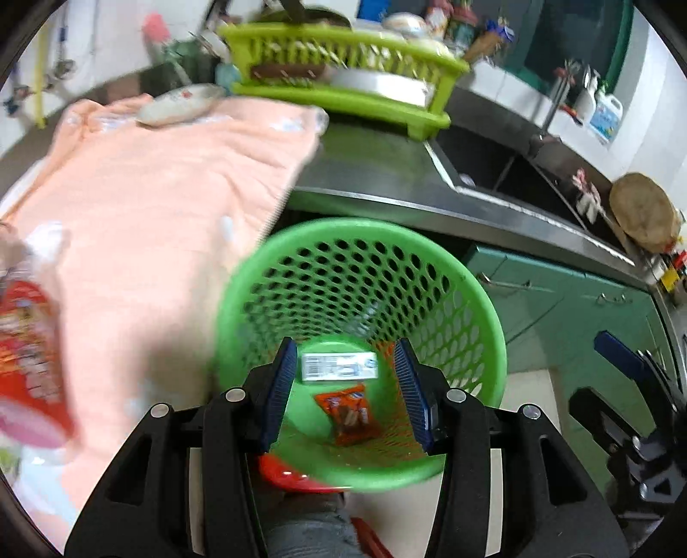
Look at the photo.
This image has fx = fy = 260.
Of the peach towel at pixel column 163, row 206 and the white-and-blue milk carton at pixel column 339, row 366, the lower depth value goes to the peach towel.
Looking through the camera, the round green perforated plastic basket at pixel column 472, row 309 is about 11 inches away.
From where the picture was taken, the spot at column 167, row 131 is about 12 inches away.
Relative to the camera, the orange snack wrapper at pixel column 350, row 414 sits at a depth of 14 inches.
